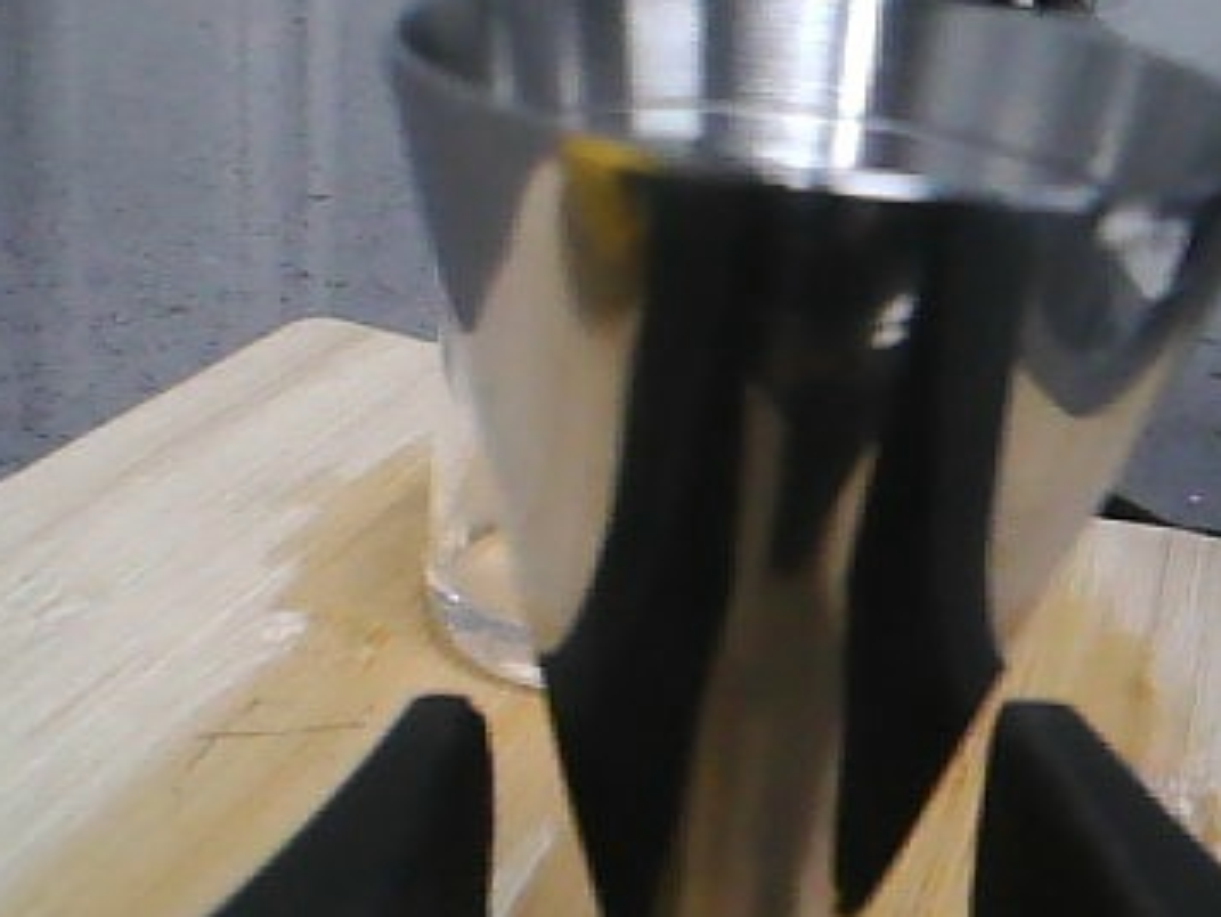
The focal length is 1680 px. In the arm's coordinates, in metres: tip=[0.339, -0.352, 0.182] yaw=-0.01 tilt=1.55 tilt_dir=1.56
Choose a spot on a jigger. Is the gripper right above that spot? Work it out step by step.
Jigger: pixel (832, 275)
Going straight down, the gripper lands: below the image
Gap right in the image ≈ -0.002 m
Gap up in the image ≈ -0.030 m, after correcting for the viewing angle (in raw pixels, the point is above the landing spot)
Image right, in the arm's axes = (cos(yaw), sin(yaw)) = (cos(-0.01), sin(-0.01)) = (1.000, -0.010)
Image up, in the arm's axes = (-sin(yaw), cos(yaw)) = (0.010, 1.000)
Move = gap right × image right + gap up × image up = -0.002 × (1.000, -0.010) + (-0.030) × (0.010, 1.000) = (-0.002, -0.030) m
New position = tip + move = (0.339, -0.352) + (-0.002, -0.030) = (0.337, -0.382) m
Length of the move = √((-0.002)² + (-0.030)²) = 0.030 m
Lined up (within 0.02 m)? 0.030 ≥ 0.02, so no
